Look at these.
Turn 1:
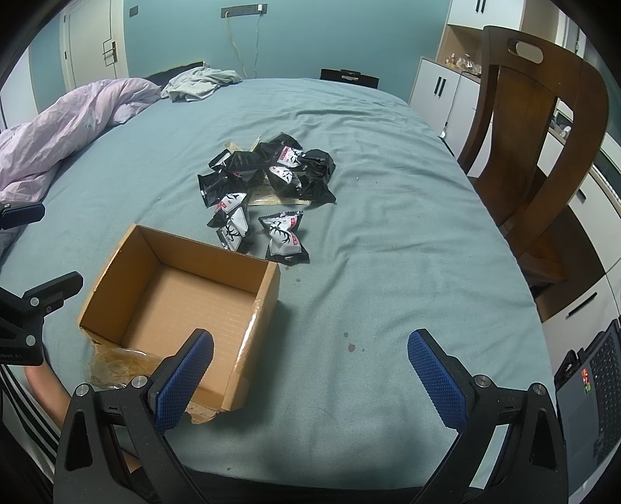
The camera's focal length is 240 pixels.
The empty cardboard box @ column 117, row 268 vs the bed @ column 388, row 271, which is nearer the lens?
empty cardboard box
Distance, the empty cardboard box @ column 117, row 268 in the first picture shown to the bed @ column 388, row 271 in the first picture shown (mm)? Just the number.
317
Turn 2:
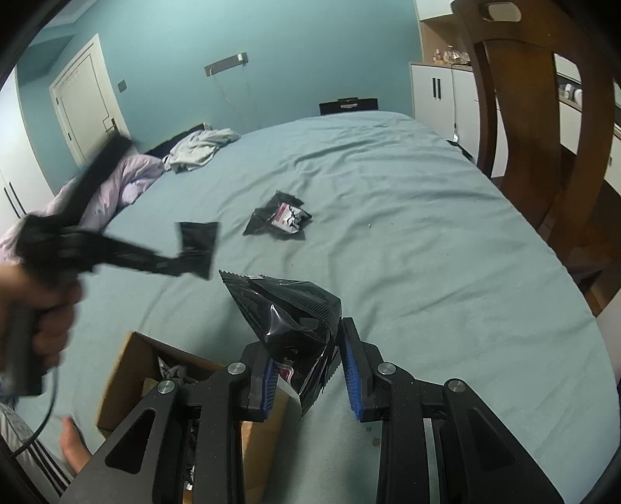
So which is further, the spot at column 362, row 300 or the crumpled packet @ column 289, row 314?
spot at column 362, row 300
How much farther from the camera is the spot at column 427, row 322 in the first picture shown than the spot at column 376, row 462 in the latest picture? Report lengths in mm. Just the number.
105
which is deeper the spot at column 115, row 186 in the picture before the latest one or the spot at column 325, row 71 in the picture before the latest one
spot at column 325, row 71 in the picture before the latest one
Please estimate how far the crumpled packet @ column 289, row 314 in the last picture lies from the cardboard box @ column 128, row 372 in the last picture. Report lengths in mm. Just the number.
232
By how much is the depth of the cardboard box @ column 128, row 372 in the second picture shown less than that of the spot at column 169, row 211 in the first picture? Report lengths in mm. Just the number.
130
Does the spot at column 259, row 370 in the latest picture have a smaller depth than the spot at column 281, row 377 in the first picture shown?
Yes
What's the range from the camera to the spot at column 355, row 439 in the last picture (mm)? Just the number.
167
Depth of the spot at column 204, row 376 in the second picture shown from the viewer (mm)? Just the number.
215
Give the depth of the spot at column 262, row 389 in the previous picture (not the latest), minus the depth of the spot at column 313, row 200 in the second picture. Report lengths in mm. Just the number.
-209
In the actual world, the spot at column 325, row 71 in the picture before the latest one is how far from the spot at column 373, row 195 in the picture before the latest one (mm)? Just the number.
1561
